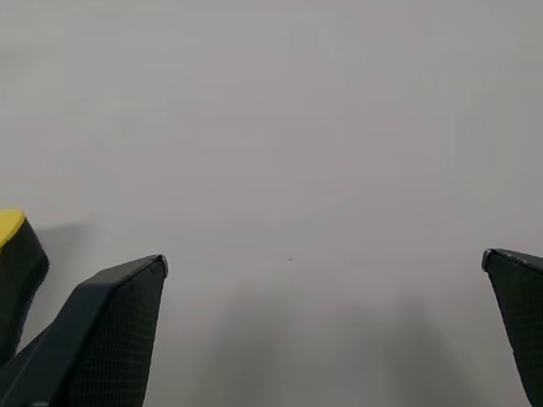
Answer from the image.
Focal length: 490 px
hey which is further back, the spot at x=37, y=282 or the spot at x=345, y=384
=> the spot at x=37, y=282
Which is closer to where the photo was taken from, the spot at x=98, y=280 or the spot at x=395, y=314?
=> the spot at x=98, y=280
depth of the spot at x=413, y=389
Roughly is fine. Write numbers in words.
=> twelve centimetres
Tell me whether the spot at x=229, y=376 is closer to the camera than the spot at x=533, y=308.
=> no
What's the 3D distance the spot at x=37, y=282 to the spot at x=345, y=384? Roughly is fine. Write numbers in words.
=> ten centimetres
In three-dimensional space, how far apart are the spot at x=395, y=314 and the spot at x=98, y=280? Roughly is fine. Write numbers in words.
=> nine centimetres
